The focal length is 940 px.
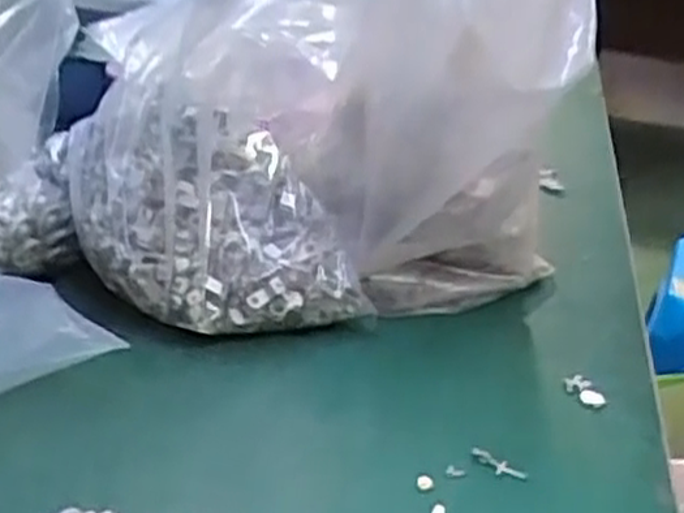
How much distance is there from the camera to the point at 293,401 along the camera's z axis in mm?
519

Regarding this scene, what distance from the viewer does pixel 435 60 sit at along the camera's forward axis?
544 mm

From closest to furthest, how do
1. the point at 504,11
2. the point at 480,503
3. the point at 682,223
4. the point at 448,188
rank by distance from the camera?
the point at 480,503 → the point at 504,11 → the point at 448,188 → the point at 682,223

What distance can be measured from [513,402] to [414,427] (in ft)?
0.230

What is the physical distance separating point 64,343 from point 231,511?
0.406 feet

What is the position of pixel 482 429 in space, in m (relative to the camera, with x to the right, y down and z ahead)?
(0.078, 0.095, 0.518)

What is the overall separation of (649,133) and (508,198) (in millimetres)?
1906

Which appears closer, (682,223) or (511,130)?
(511,130)

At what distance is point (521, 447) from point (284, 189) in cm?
22.2

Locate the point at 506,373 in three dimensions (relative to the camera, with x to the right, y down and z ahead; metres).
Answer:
(0.100, 0.071, 0.574)

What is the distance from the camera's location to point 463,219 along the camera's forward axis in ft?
1.956

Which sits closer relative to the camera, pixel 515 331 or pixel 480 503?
pixel 480 503

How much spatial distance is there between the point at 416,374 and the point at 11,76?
0.310 m

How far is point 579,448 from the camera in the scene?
20.36 inches

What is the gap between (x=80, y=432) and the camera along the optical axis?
0.489 m

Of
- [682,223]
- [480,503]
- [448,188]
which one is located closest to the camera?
[480,503]

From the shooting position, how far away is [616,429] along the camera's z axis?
535 millimetres

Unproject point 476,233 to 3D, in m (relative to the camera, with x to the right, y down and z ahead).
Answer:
(0.086, -0.015, 0.603)

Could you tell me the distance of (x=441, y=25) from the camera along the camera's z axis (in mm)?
524

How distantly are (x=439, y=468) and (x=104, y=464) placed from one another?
0.170 meters

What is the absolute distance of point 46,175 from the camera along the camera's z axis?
626 mm

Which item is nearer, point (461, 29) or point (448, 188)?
point (461, 29)

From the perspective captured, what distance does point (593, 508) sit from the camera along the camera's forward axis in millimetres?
471
